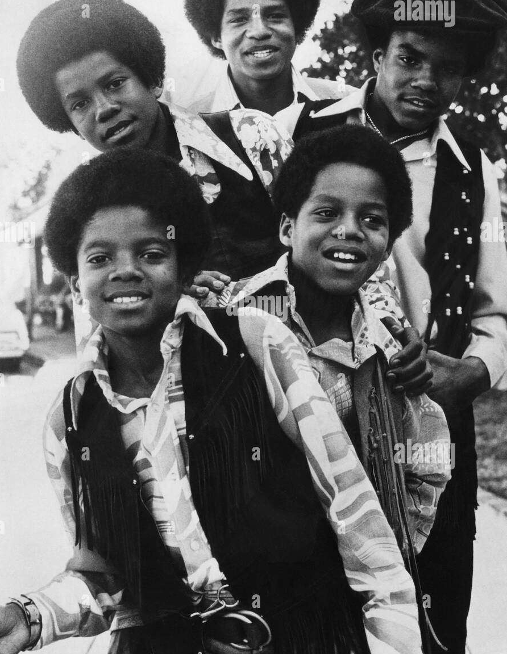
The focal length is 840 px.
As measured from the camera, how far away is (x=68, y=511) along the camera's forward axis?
2.86 metres

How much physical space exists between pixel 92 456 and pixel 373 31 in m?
1.75

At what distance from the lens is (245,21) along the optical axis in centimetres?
286

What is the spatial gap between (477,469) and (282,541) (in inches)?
30.7

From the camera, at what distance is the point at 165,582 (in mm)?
2755

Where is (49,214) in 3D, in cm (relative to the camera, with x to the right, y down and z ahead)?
(-68, -38, 282)

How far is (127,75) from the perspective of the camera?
276cm

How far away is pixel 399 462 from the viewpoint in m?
2.82

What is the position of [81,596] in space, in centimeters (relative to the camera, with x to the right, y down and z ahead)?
(-58, 90, 281)

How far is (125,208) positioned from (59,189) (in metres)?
0.28

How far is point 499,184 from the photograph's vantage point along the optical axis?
9.91ft

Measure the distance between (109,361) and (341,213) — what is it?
36.1 inches

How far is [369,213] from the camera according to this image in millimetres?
2751

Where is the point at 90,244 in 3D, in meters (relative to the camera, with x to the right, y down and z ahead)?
(-0.53, -0.27, 2.72)

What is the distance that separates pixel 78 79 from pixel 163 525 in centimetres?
149

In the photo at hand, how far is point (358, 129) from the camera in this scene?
2.82 meters

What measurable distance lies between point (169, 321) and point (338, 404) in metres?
0.62

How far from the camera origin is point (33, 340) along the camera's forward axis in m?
2.98
